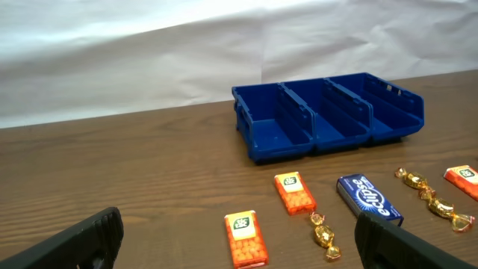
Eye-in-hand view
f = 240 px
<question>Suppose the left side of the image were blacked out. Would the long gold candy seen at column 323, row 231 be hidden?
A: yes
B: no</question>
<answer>B</answer>
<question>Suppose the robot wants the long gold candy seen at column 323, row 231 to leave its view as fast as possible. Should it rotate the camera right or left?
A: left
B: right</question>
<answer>A</answer>
